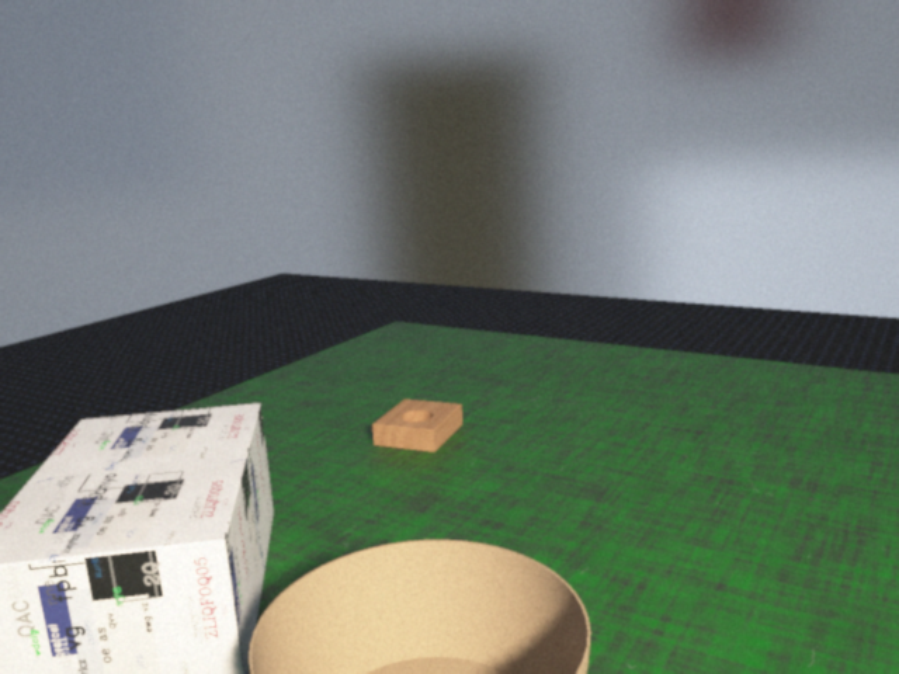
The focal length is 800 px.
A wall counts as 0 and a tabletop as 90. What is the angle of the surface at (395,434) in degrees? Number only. 1
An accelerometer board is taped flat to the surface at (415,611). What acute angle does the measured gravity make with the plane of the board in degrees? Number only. 19
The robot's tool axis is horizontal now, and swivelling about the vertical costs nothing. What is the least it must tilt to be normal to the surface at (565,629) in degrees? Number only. 13
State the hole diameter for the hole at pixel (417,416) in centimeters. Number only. 2.8
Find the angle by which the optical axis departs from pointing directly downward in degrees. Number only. 75
